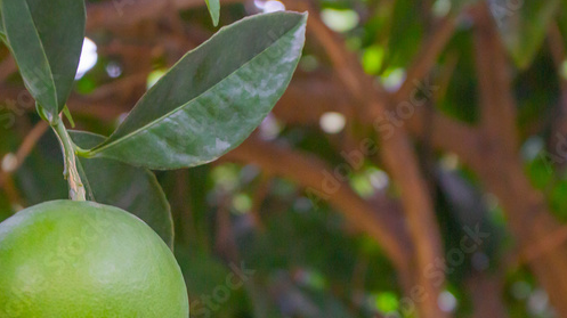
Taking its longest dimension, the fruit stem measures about 3.1 centimeters.
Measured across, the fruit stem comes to 0.5 centimeters.
